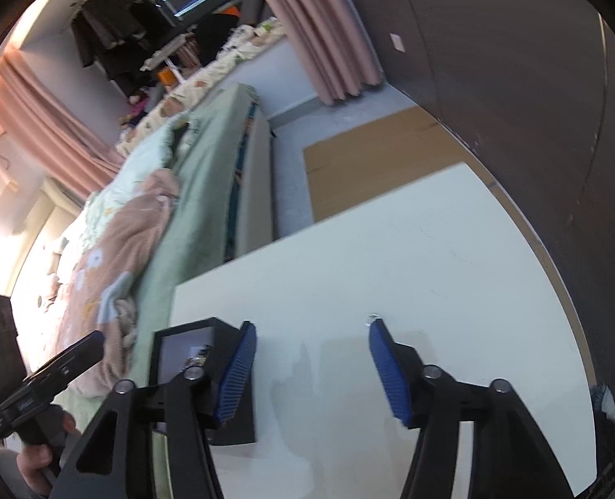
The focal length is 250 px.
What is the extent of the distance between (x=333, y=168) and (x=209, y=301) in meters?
0.93

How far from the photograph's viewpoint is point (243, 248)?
63.6cm

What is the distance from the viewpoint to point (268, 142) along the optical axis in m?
1.29

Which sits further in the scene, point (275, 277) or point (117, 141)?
point (117, 141)

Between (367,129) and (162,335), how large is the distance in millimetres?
1246

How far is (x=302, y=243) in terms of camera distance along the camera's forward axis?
0.29m

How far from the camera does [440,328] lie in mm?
174

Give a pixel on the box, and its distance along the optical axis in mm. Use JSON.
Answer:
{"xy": [188, 347], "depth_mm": 258}

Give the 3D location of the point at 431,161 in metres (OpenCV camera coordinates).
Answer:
(0.480, -0.347, 0.854)

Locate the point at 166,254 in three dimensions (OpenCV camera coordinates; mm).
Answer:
(-284, 7, 452)

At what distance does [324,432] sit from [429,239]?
0.20m

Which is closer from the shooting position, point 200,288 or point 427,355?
point 427,355

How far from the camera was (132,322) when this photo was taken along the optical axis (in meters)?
0.37

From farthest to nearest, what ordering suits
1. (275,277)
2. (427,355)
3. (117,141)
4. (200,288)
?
(117,141), (200,288), (275,277), (427,355)

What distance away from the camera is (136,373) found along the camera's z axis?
1.017 feet

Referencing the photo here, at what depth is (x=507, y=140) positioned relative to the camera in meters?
0.51

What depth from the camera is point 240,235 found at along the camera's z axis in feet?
2.16

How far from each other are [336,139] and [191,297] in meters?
1.15
